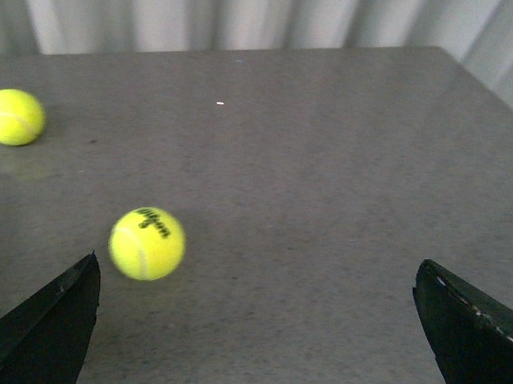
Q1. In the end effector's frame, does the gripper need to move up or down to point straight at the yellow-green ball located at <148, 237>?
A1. You'd move down.

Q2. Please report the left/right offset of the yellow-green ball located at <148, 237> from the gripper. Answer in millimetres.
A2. 68 millimetres to the left, more or less.

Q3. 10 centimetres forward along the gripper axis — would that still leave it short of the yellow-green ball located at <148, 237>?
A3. Yes

